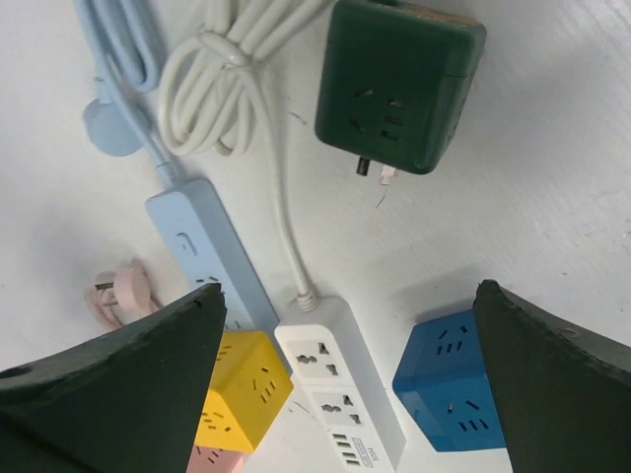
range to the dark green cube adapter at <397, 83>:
16 cm
